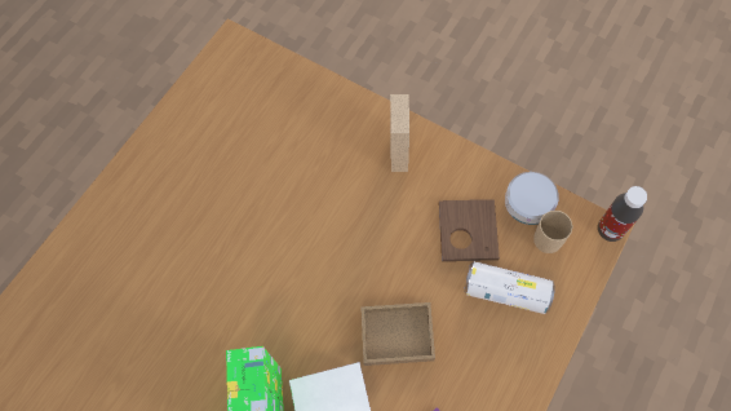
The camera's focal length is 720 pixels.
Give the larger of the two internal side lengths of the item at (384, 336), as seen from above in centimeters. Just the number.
9.8

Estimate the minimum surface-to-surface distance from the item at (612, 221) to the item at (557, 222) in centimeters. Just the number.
6.0

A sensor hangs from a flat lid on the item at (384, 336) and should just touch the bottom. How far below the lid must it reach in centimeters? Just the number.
1.9

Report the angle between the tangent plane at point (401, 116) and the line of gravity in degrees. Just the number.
90

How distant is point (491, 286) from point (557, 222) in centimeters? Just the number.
16.5

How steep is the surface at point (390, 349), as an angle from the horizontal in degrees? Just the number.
0

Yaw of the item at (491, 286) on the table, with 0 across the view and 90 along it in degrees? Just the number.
15

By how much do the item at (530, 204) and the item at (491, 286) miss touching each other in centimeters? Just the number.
9.4

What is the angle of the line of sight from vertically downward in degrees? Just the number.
23

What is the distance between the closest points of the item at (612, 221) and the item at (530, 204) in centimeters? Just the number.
7.5

